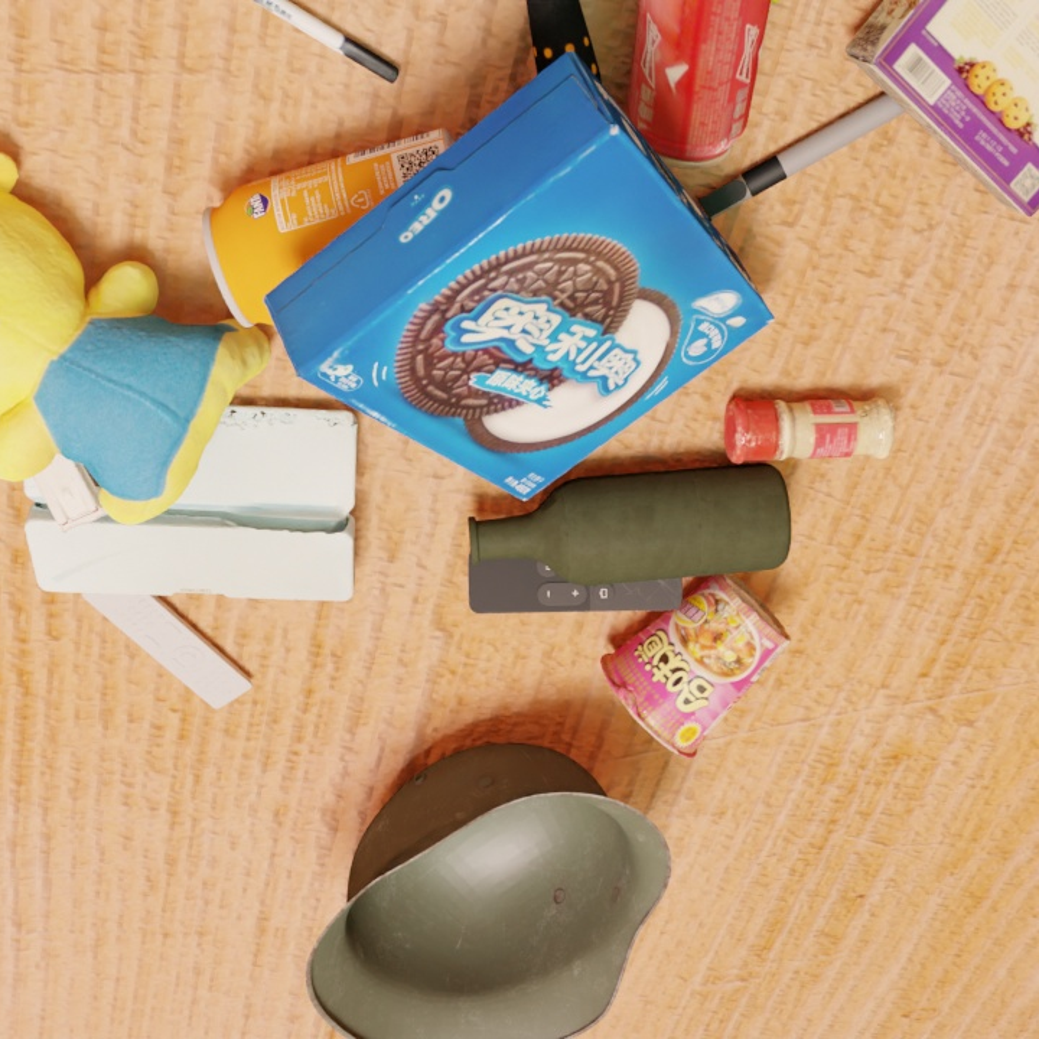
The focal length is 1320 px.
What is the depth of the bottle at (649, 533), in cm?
86.8
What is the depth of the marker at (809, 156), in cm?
76.9
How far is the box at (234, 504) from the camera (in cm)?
82.2
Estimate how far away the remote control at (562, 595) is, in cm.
90.5
